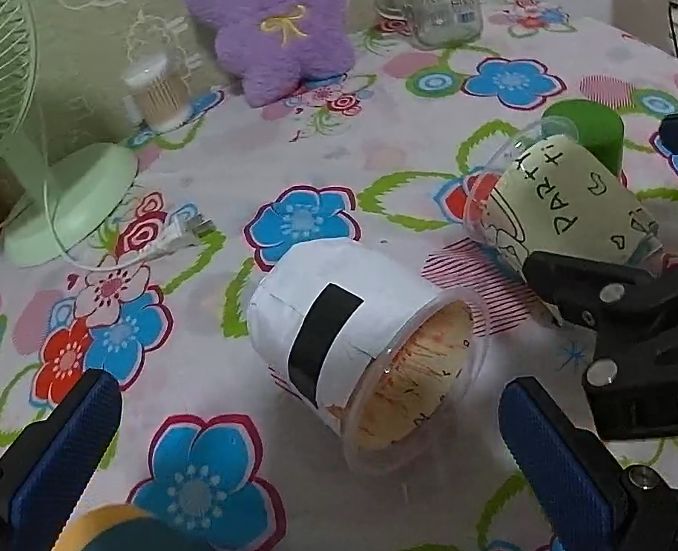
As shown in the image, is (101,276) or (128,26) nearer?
(101,276)

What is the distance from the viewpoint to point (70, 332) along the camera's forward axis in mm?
287

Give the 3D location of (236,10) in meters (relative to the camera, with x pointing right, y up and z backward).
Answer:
(-0.092, 0.243, -0.361)

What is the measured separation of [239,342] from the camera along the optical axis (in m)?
0.245

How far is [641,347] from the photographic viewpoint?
0.293 feet

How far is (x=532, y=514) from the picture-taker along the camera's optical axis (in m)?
0.151

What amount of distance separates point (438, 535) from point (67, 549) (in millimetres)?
142

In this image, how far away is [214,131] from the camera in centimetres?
41.9

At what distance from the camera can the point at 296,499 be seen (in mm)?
181

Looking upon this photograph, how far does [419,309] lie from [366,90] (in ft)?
0.988

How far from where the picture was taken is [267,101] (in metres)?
0.418

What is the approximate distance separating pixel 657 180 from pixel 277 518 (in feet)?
0.936

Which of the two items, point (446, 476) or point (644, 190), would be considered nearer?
point (446, 476)

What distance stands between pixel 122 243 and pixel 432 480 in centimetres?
29.1

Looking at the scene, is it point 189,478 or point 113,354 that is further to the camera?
point 113,354

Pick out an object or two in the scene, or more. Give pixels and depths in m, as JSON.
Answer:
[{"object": "white cup", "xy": [363, 356], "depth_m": 0.142}]

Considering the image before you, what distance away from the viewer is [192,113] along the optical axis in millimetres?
462

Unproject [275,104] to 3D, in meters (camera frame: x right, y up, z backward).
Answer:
(-0.060, 0.165, -0.417)
